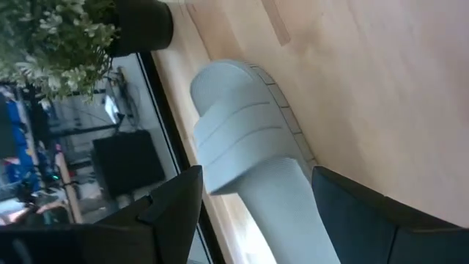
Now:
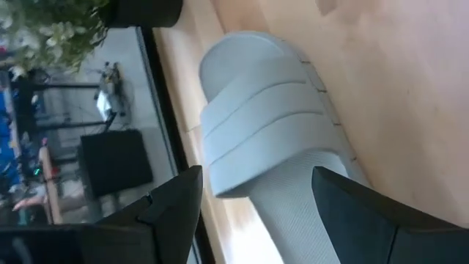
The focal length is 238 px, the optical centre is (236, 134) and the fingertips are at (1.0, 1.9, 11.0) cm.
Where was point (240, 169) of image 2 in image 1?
[226, 172]
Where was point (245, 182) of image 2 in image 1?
[229, 183]
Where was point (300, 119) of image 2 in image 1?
[265, 133]
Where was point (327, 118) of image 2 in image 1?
[287, 129]
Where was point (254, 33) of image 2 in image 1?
[230, 62]
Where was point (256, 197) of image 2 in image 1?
[243, 193]
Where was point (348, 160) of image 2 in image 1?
[304, 162]
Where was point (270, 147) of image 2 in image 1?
[246, 155]
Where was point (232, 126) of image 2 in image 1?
[218, 139]
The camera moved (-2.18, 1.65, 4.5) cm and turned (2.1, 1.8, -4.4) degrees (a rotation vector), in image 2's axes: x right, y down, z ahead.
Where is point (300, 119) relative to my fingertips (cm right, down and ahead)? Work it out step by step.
In image 1: (265, 133)
Lens distortion: small
With the camera's turn undone = (265, 133) rotated by (-2.1, -1.8, 4.4) degrees = (257, 144)
Shift in x = 257 - 300 = -43 px
Pixels from centre = 257 - 236 = 21 px
Depth = (focal length × move right - pixels from centre × move ahead) / shift = (238 × (-2.18) - 21 × 4.5) / (-43) = (-518.84 - 94.5) / (-43) = -613.34 / (-43) = 14.3 cm
Right of the camera = (x - centre x) × depth / focal length = (300 - 236) × 14.3 / 238 = 3.8 cm
Down from the camera = (y - centre y) × depth / focal length = (119 - 134) × 14.3 / 238 = -0.9 cm
Offset = (right, down, depth) - fingertips = (3.8, -0.9, 14.3) - (1.0, 1.9, 11.0) = (2.8, -2.8, 3.3) cm
If I closed now, would that point be between the fingertips? no
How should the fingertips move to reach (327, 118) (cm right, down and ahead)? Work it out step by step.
In image 1: (287, 129)
Lens distortion: small
With the camera's turn undone = (287, 129) rotated by (-2.1, -1.8, 4.4) degrees = (279, 141)
Shift in x = 279 - 327 = -48 px
Pixels from centre = 279 - 236 = 43 px
Depth = (focal length × move right - pixels from centre × move ahead) / shift = (238 × (-2.18) - 43 × 4.5) / (-48) = (-518.84 - 193.5) / (-48) = -712.34 / (-48) = 14.8 cm
Right of the camera = (x - centre x) × depth / focal length = (327 - 236) × 14.8 / 238 = 5.7 cm
Down from the camera = (y - centre y) × depth / focal length = (118 - 134) × 14.8 / 238 = -1.0 cm
Offset = (right, down, depth) - fingertips = (5.7, -1.0, 14.8) - (1.0, 1.9, 11.0) = (4.7, -2.9, 3.8) cm
If I closed now, would that point be between the fingertips? no
